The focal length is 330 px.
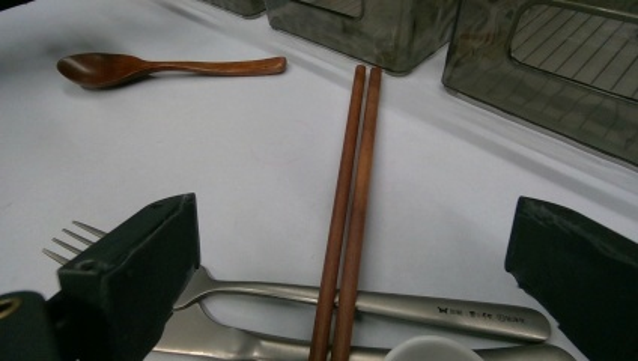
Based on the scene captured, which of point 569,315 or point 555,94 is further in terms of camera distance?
point 555,94

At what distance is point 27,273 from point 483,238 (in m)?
0.212

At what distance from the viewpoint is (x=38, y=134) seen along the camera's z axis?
232 mm

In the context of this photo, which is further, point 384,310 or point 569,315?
point 384,310

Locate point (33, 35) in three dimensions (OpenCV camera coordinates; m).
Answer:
(-0.311, -0.159, 0.356)

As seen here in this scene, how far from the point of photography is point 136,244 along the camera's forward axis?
6.1 centimetres

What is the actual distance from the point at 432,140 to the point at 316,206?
2.99 inches

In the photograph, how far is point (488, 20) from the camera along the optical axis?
0.162m

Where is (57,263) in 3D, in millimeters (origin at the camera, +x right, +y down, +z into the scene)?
(-127, 41, 157)

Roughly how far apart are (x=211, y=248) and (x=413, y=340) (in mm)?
97

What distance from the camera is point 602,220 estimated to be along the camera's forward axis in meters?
0.139

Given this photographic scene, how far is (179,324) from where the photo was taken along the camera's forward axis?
0.126 m

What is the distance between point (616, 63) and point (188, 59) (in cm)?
30.7

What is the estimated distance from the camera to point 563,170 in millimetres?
159

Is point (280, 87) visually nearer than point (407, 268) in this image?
No

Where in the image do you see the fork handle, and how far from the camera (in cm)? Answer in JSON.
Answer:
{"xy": [420, 309], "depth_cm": 12.1}

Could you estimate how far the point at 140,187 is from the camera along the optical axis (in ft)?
0.607

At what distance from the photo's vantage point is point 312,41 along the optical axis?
0.872 feet
